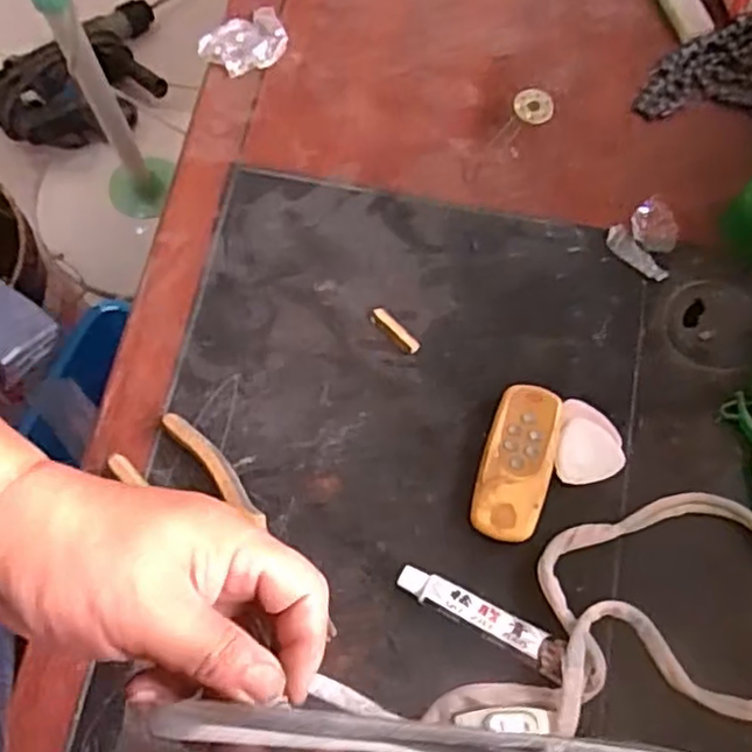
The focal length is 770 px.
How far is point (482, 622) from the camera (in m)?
0.46
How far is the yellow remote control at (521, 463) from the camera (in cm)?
49.4
